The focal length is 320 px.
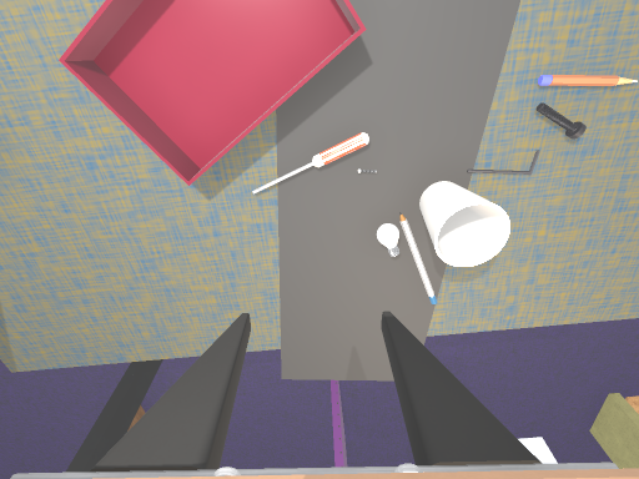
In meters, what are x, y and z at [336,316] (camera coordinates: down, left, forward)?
(0.102, -0.022, 0.430)

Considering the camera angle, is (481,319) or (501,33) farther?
(481,319)

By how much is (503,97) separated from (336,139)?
15.9 cm

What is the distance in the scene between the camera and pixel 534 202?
1.164 feet

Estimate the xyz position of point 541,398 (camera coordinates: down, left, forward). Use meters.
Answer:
(0.981, -1.365, 2.000)

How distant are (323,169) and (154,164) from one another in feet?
0.562

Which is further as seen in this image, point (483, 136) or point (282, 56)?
point (483, 136)

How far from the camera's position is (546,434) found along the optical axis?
86.32 inches

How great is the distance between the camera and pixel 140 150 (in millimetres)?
320

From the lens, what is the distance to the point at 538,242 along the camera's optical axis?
1.246ft

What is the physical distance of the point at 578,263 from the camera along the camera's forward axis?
395 millimetres

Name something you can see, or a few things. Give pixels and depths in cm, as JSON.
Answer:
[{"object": "cup", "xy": [464, 227], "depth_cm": 33.2}, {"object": "screwdriver", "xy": [326, 156], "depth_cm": 31.3}, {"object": "pencil", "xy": [417, 258], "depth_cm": 37.9}, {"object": "tray", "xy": [205, 66], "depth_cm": 28.3}, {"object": "hex key", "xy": [503, 171], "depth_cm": 33.3}, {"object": "bolt", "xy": [563, 121], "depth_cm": 30.3}]

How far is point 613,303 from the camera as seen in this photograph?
0.427 metres

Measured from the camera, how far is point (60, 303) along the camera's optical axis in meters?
0.412

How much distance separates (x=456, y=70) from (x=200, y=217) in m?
0.291

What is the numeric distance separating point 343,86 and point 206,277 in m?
0.265

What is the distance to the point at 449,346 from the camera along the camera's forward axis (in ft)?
5.789

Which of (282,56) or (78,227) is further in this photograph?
(78,227)
